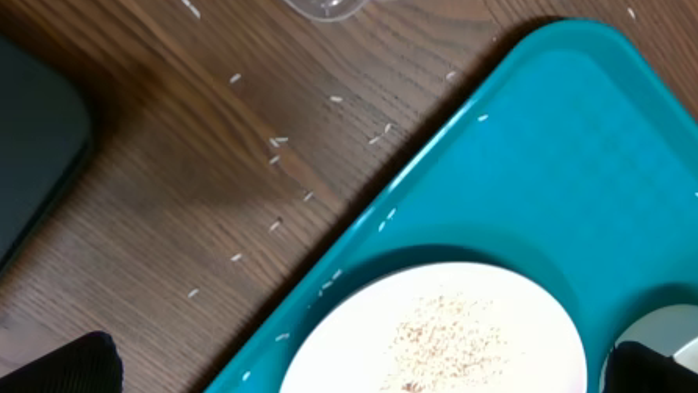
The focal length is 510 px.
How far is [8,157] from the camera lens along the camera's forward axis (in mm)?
240

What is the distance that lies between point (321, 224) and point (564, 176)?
0.143 meters

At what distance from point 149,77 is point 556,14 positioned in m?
0.213

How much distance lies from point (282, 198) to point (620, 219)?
0.204 metres

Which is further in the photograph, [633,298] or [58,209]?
[633,298]

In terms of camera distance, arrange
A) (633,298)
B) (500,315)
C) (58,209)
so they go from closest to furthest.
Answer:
1. (58,209)
2. (500,315)
3. (633,298)

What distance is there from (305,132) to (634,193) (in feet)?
0.661

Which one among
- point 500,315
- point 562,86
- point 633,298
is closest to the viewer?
point 562,86

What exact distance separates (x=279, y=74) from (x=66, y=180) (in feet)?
0.374

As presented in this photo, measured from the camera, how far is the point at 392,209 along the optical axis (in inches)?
10.89

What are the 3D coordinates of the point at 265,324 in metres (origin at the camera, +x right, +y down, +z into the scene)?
(-0.044, 0.067, 0.271)

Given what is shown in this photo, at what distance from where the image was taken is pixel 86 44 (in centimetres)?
23.5

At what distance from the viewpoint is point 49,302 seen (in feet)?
0.865

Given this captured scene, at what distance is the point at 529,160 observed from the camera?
284mm

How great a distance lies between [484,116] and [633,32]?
3.94 inches

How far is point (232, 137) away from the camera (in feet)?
0.842

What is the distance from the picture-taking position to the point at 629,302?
321mm

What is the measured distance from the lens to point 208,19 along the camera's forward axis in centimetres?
24.1

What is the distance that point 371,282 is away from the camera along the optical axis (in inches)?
11.29

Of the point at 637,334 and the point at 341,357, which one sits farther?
the point at 637,334

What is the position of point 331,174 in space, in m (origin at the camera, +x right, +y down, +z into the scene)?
(-0.009, -0.012, 0.270)

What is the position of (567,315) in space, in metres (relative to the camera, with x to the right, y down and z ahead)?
(0.125, 0.068, 0.288)

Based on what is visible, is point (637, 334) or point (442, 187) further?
point (637, 334)
